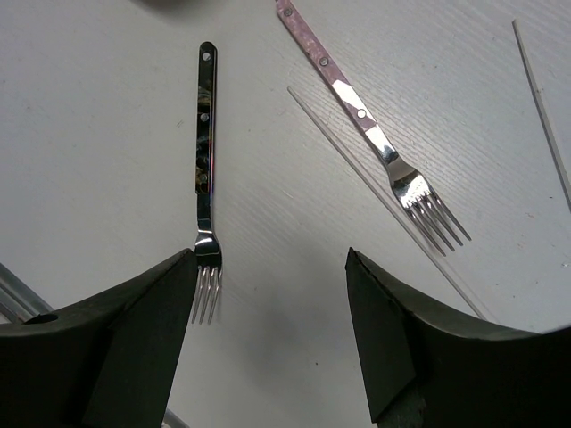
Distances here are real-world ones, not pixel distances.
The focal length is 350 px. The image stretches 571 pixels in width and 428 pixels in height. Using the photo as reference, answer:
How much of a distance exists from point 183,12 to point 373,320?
276 millimetres

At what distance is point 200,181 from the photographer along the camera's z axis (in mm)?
269

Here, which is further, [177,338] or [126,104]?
[126,104]

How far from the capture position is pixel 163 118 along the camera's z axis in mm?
280

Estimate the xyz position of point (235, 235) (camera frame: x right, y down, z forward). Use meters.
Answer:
(-0.039, 0.013, 0.276)

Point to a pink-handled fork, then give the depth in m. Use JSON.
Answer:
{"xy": [358, 111], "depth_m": 0.245}

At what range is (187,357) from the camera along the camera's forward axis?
29.0 cm

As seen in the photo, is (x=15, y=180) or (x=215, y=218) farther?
(x=15, y=180)

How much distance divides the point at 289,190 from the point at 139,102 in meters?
0.143

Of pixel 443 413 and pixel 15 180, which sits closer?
pixel 443 413

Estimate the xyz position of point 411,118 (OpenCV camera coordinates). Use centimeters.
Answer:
(8.9, -7.2, 24.7)

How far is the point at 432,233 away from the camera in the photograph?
0.249 m

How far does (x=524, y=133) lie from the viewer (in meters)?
0.235

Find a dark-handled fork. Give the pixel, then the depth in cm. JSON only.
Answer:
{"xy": [204, 169], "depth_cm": 26.8}

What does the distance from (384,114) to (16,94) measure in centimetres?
31.4

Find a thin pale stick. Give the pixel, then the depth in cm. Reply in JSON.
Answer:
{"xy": [384, 205], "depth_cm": 25.4}

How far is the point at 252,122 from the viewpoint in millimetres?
268

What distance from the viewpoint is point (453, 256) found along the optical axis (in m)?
0.248

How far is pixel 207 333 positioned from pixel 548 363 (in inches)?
10.77

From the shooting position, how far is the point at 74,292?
1.003ft
